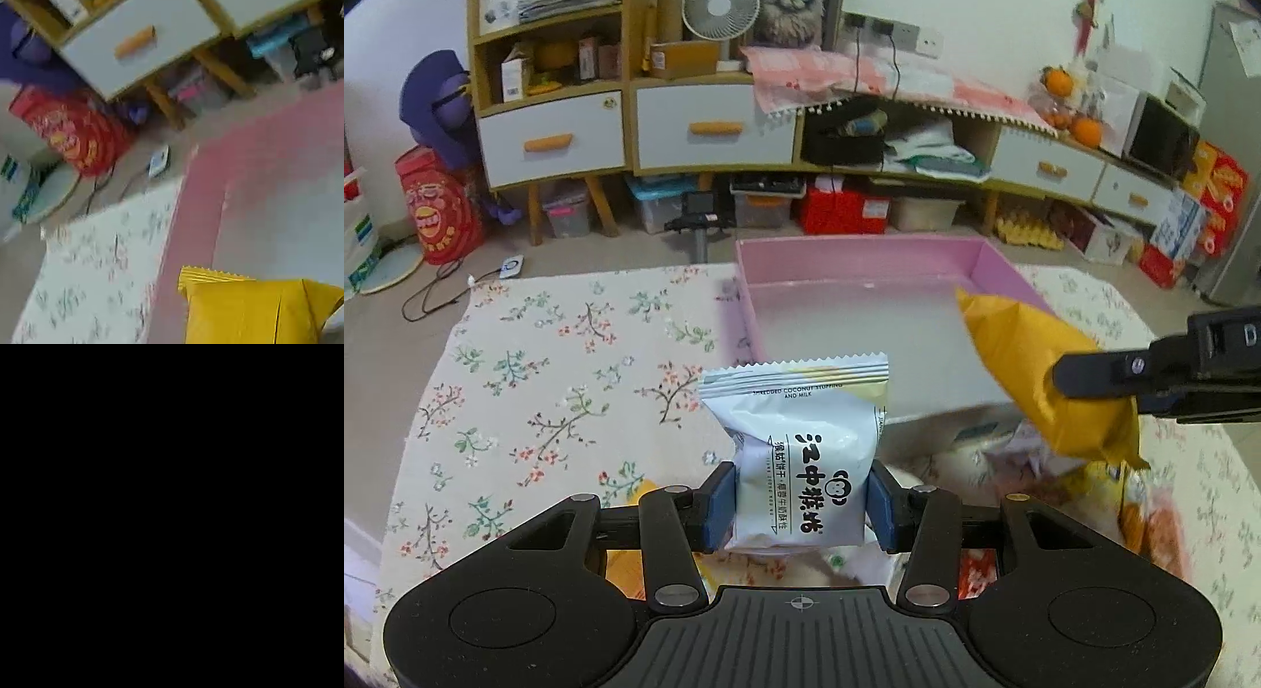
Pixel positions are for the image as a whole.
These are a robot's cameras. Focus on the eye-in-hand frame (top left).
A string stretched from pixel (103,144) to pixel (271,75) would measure 53.2 cm.
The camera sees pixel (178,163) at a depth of 120.1 cm.
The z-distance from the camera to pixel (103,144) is 143.8 cm.
